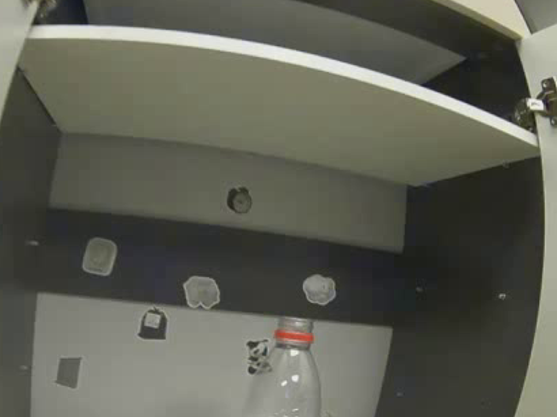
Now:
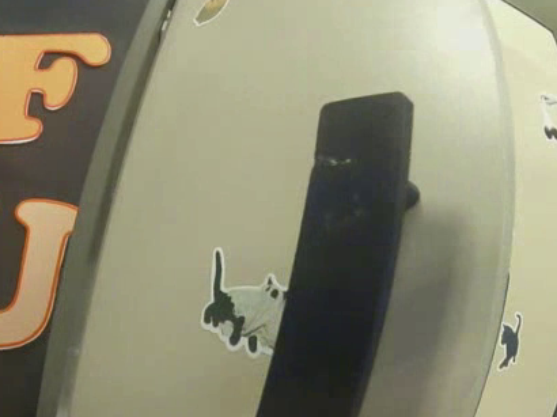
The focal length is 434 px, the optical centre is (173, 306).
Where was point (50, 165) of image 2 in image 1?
out of view
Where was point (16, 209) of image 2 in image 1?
out of view
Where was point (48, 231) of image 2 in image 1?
out of view
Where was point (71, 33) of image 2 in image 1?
out of view
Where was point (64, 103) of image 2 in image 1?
out of view
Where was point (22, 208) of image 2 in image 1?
out of view
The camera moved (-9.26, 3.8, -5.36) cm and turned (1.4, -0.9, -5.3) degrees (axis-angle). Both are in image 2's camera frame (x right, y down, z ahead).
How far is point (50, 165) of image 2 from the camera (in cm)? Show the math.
Match in image 1: out of view, so can't triangulate
Depth ≈ 71.5 cm
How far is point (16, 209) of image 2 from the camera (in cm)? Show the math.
Match in image 1: out of view, so can't triangulate
Depth ≈ 70.8 cm
